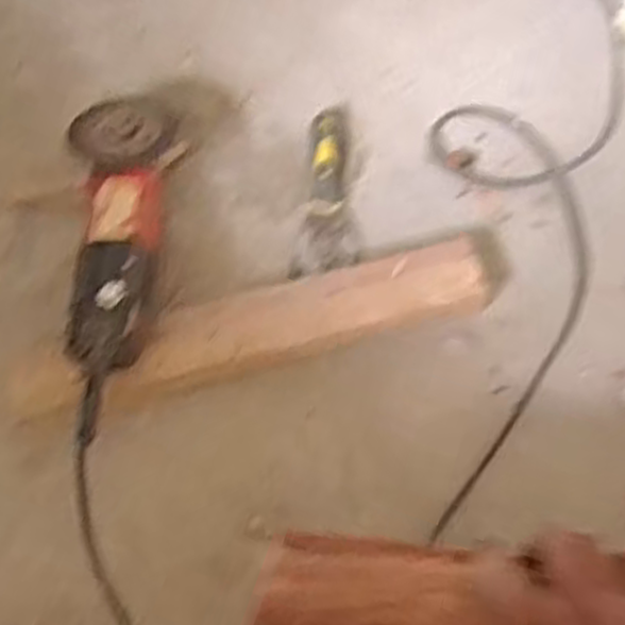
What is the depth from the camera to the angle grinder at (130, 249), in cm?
73.6
